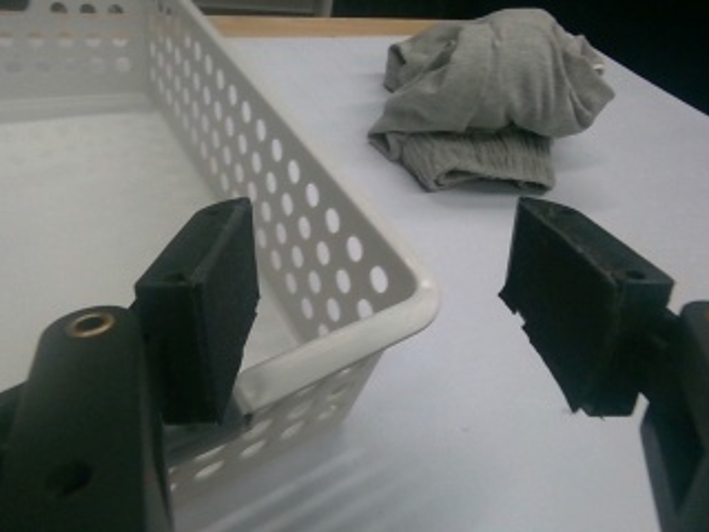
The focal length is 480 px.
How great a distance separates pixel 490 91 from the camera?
0.955ft

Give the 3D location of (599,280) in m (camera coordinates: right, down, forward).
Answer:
(0.040, 0.002, 0.079)

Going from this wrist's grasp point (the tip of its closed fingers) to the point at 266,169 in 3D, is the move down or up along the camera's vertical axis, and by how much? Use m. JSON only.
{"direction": "up", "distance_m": 0.036}

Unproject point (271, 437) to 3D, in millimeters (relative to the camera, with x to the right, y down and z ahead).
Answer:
(-27, 56, 156)

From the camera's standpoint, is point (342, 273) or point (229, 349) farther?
point (342, 273)

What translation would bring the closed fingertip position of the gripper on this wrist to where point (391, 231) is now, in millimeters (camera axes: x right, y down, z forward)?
(6, -6, 43)

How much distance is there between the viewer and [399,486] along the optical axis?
0.590 ft

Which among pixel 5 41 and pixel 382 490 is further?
pixel 5 41

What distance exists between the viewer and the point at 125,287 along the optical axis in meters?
0.22

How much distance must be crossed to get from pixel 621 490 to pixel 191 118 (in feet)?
0.91

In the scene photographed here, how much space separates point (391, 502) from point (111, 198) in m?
0.20

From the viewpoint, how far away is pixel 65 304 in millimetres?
205

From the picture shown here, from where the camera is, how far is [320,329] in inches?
7.69

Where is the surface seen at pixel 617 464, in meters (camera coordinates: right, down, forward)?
(0.114, 0.086, 0.207)

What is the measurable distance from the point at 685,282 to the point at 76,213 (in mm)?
370

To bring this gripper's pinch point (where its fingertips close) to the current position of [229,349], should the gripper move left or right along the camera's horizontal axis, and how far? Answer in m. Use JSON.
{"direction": "left", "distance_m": 0.028}

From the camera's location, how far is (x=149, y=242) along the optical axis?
0.24m

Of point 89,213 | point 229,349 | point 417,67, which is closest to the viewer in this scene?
point 229,349

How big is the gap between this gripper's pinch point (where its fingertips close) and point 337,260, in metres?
0.07

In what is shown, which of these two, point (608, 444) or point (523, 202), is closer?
point (523, 202)

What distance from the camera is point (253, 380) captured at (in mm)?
106

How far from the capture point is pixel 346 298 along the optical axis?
0.17 metres

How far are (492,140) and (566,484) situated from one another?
0.23 m

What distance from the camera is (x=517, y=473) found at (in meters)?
0.19

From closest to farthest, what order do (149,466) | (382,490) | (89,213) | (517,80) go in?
1. (149,466)
2. (382,490)
3. (89,213)
4. (517,80)

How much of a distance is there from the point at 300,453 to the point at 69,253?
5.59 inches

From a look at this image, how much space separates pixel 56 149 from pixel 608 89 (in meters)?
0.34
